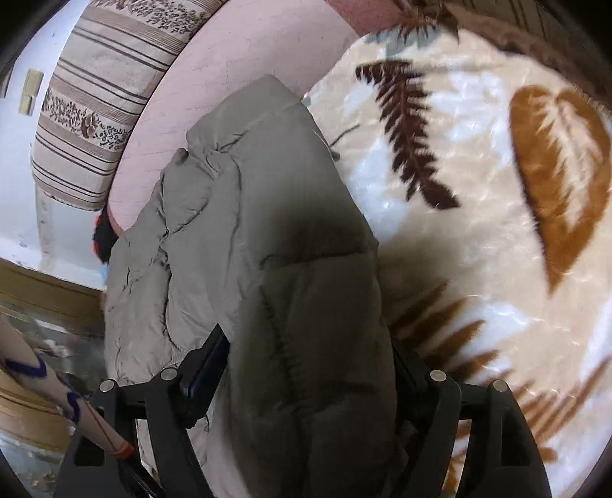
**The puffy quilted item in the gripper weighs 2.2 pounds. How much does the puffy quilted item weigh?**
2.2 pounds

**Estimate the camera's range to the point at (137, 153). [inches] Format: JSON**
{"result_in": 13.4}

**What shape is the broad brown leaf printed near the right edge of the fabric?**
Like a heart

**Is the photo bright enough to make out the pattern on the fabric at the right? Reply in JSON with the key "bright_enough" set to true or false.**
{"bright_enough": true}

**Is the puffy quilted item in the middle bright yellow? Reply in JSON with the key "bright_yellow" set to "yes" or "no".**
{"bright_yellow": "no"}

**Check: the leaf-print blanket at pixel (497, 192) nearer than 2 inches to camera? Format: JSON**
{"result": false}

